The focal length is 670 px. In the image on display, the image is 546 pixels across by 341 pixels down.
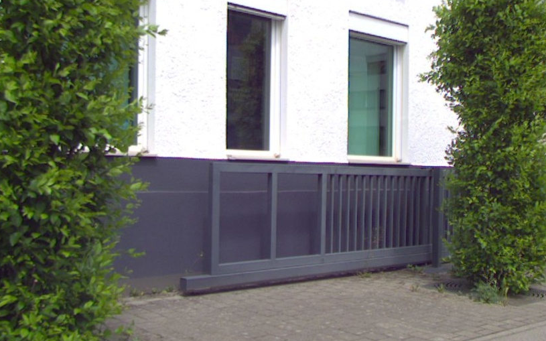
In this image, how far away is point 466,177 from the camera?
7.84 meters

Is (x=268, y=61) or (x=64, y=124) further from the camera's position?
(x=268, y=61)

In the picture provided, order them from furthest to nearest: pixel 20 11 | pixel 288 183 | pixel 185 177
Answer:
pixel 288 183 > pixel 185 177 > pixel 20 11

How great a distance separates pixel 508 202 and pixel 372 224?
2.07m

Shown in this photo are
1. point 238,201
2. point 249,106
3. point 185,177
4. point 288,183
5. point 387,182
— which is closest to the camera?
point 185,177

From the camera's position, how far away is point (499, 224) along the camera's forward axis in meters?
7.77

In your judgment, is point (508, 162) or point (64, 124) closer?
point (64, 124)

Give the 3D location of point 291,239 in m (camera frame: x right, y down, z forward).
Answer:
(0.22, 0.82, 8.22)

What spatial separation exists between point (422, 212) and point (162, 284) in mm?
4309

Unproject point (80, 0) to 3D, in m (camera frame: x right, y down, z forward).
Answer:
(-1.16, -0.98, 3.98)

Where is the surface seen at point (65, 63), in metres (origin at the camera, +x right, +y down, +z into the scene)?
(-1.21, -0.60, 3.87)

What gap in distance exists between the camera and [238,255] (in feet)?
25.1

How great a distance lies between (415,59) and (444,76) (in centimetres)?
182

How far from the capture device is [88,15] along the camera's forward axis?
3918mm

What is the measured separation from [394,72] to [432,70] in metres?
1.61

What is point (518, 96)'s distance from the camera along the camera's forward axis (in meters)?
7.64

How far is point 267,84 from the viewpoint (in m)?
8.53

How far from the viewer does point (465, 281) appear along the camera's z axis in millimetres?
8278

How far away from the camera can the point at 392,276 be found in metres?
8.47

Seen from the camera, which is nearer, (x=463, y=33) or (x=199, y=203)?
(x=199, y=203)

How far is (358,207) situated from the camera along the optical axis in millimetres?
9090

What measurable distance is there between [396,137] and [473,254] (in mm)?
2648

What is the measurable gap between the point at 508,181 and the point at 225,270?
3.36 m
